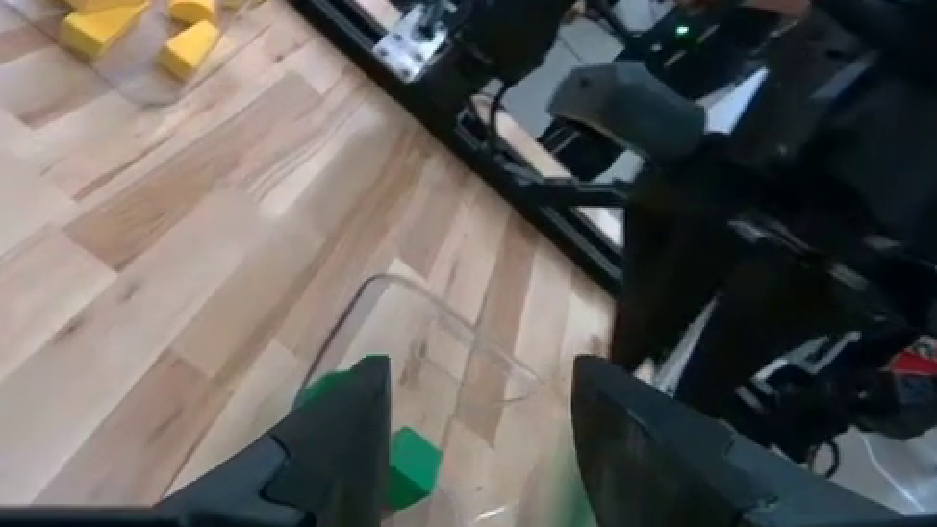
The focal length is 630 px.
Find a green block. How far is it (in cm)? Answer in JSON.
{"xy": [416, 456], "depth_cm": 35.5}
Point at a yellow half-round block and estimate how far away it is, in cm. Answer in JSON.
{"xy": [185, 50], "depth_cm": 43.7}
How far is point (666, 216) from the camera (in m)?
0.224
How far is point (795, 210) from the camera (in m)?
0.212
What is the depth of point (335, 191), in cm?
49.3
